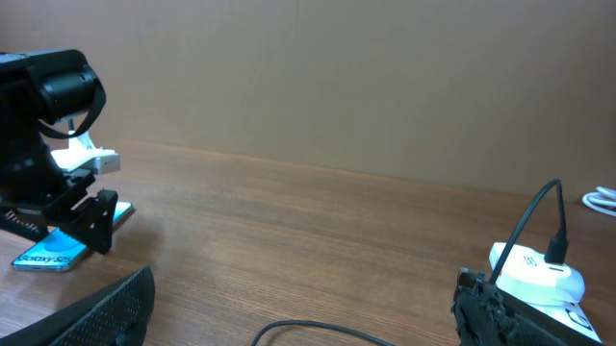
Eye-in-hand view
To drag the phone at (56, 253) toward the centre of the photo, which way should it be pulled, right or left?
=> right
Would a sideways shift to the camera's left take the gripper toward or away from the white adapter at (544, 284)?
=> away from
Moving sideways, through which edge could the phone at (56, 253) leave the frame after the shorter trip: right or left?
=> left
